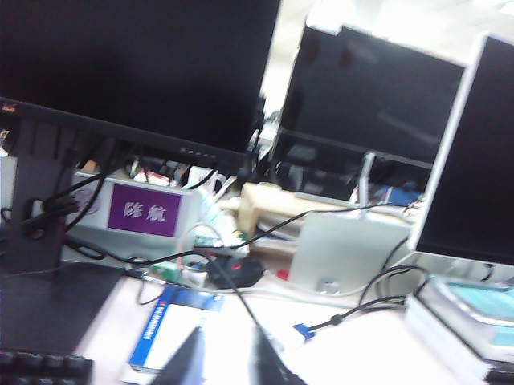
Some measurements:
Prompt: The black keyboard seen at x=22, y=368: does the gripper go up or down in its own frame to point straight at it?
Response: down

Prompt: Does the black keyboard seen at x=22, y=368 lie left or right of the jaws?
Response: left

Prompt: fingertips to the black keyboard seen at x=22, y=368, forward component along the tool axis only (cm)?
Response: 15.8

